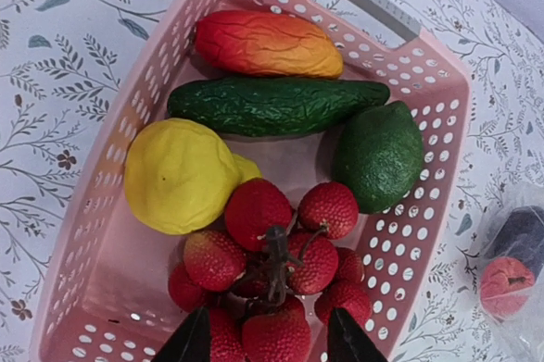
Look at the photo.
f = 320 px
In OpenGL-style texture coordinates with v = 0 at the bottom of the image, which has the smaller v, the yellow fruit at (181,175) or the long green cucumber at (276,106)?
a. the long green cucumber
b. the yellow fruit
b. the yellow fruit
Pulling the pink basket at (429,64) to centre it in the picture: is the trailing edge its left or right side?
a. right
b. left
a. right
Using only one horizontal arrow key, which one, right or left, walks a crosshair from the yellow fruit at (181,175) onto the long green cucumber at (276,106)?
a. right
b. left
a. right
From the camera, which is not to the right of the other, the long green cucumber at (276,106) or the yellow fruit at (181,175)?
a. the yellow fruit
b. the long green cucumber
a. the yellow fruit
